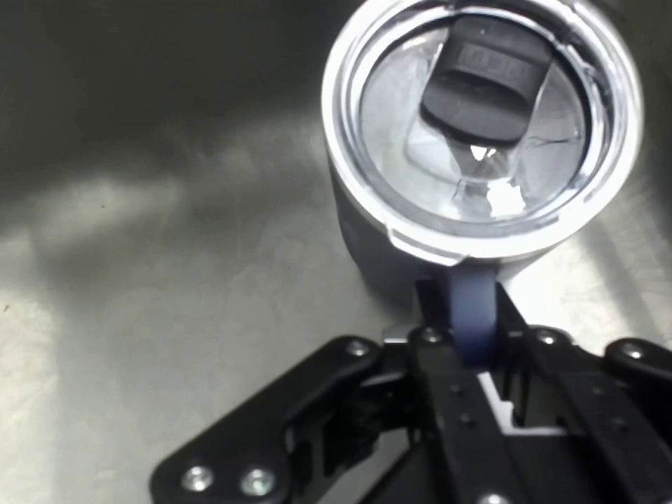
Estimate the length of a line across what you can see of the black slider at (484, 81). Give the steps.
Real size ~ 3.0 cm
Edge pixels: (436, 64), (535, 99)
Size in the image = sqrt((535 - 436)**2 + (99 - 64)**2) = 105 px
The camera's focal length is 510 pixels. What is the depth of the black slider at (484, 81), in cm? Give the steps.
Depth = focal length * real size / size in the image = 510 * 3.0 / 105 = 14.6 cm
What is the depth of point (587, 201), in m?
0.137
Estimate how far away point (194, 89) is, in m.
0.274
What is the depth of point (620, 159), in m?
0.137
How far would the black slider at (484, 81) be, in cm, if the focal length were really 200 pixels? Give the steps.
Depth = focal length * real size / size in the image = 200 * 3.0 / 105 = 5.7 cm
